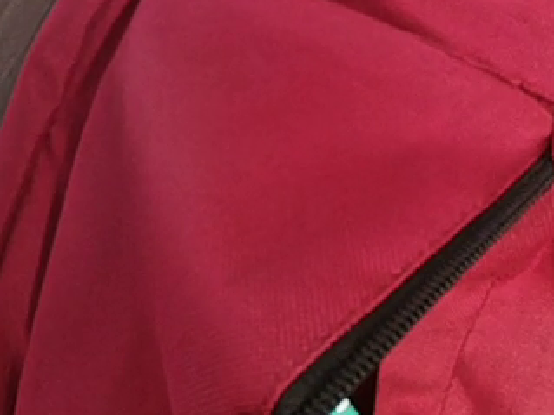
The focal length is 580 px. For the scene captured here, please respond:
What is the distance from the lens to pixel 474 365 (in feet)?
0.600

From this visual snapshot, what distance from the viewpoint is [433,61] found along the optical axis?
15.3cm

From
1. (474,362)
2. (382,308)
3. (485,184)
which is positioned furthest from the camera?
(474,362)

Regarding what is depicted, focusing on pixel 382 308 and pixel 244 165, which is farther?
pixel 244 165

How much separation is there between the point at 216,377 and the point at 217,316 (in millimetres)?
14

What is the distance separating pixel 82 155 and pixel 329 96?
0.340 feet

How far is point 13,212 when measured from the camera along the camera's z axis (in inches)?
8.95

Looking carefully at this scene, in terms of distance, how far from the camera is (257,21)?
16.6 centimetres

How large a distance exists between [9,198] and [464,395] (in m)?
0.190

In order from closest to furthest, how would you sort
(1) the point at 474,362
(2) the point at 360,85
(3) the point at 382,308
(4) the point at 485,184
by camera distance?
1. (3) the point at 382,308
2. (4) the point at 485,184
3. (2) the point at 360,85
4. (1) the point at 474,362

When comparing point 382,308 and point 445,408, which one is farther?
point 445,408

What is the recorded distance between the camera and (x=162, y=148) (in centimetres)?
16.0

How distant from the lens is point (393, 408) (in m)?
0.179

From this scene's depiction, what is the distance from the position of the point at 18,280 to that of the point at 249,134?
0.137m

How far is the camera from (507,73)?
6.00 inches

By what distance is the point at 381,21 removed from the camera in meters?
0.170

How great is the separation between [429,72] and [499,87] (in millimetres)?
20

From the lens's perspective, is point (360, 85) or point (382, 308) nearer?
point (382, 308)

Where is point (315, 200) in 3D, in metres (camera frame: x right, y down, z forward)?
(0.008, -0.002, 0.130)

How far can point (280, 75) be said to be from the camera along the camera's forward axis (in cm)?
15.5

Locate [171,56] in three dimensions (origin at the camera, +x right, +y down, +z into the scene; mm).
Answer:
(-33, -46, 173)

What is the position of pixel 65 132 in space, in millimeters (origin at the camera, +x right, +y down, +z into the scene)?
(-87, -30, 228)

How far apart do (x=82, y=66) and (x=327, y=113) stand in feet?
0.412
